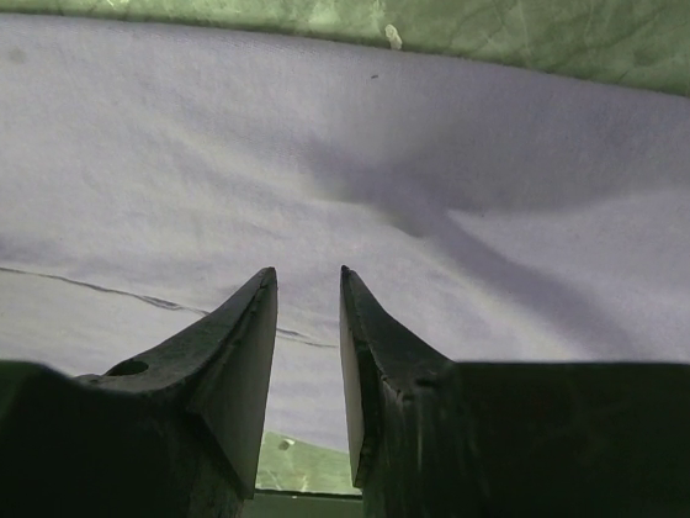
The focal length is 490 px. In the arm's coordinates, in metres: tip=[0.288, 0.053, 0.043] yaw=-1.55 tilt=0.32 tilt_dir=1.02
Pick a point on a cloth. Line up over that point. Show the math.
Cloth: pixel (118, 169)
Going straight down, the gripper lands at: (334, 213)
Gap right in the picture ≈ -0.086 m
Gap up in the picture ≈ 0.006 m
Picture right, in the arm's axes = (cos(yaw), sin(yaw)) = (cos(-1.55), sin(-1.55)) = (0.021, -1.000)
Picture up, in the arm's axes = (-sin(yaw), cos(yaw)) = (1.000, 0.021)
Move = gap right × picture right + gap up × picture up = -0.086 × (0.021, -1.000) + 0.006 × (1.000, 0.021) = (0.004, 0.086) m
Target = tip + move = (0.288, 0.053) + (0.004, 0.086) = (0.292, 0.139) m
Length of the move = √(0.004² + 0.086²) = 0.086 m
Lined up already (within 0.02 m)? 0.086 ≥ 0.02, so no
